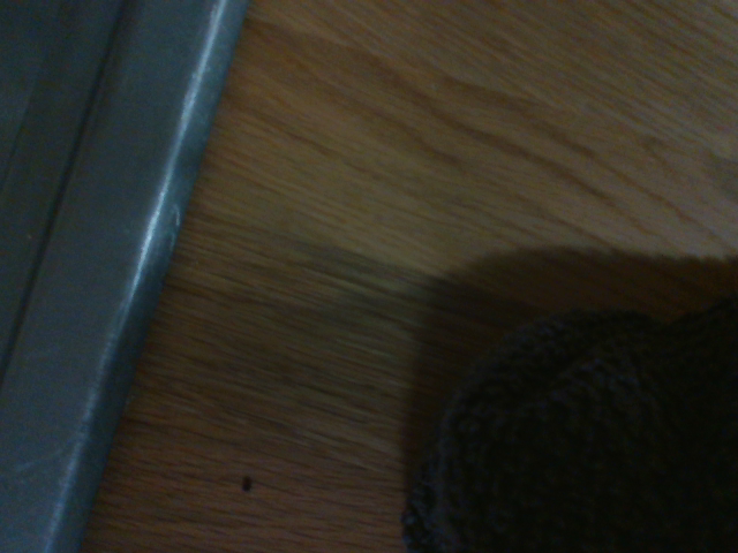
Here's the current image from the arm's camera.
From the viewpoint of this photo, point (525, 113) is 175 mm away.
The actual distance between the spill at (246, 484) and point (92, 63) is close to 105 mm.
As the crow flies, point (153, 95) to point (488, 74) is 81 mm.
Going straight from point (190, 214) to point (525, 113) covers 86 mm.
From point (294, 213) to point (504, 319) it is 58 mm.
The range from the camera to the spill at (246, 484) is 168 mm.
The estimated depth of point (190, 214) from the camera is 171 mm.
